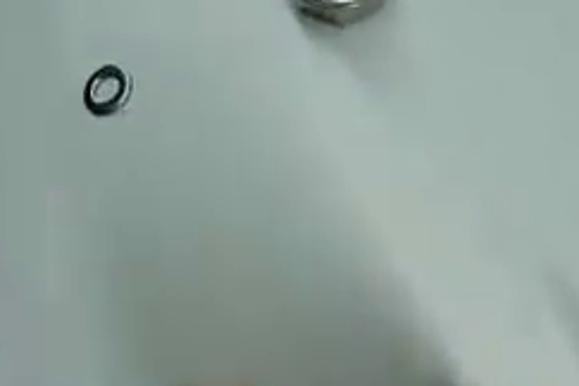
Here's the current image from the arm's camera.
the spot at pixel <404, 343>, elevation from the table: 0.0 centimeters
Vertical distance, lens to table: 14.5 centimeters
